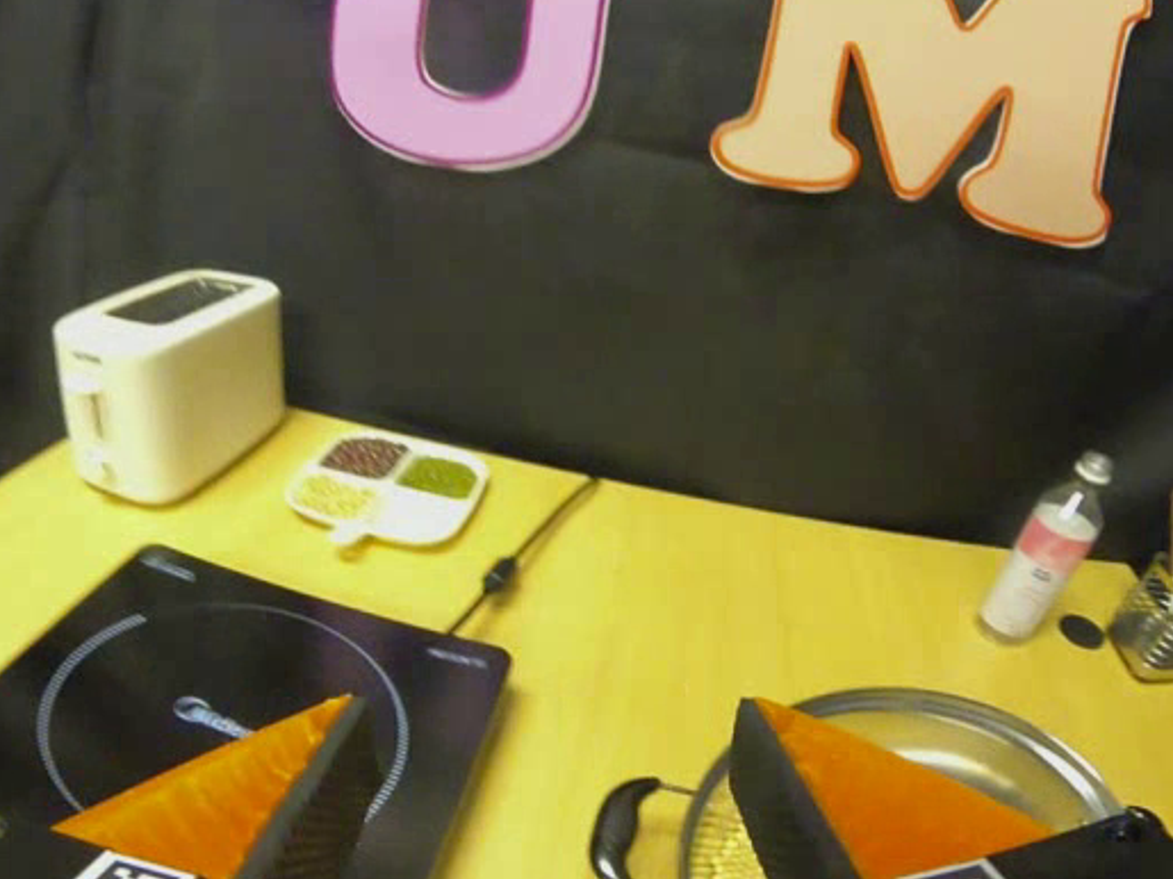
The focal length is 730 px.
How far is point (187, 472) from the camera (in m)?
0.563
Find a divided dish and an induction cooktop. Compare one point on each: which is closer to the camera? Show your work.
Divided dish: at (388, 486), depth ~ 61.9 cm
Induction cooktop: at (194, 693), depth ~ 31.9 cm
Depths: 31.9 < 61.9
Answer: induction cooktop
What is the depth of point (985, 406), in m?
0.583
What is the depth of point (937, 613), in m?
0.550
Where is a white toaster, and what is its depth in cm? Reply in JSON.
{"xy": [167, 379], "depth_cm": 51.8}
